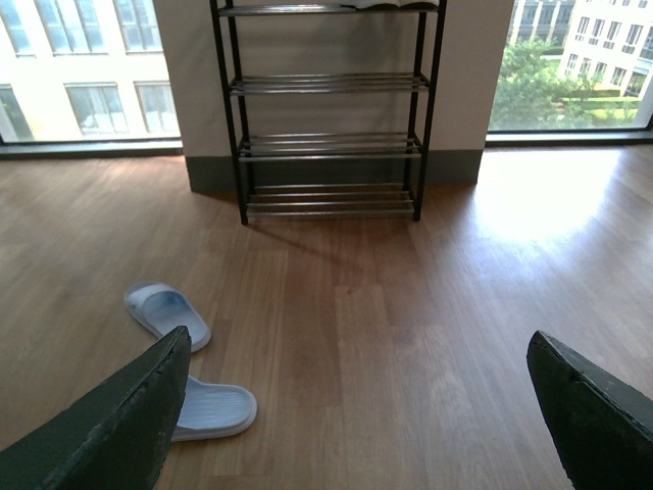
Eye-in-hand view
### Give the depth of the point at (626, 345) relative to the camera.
758 millimetres

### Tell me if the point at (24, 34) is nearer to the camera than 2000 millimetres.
yes

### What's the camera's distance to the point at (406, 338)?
780 millimetres

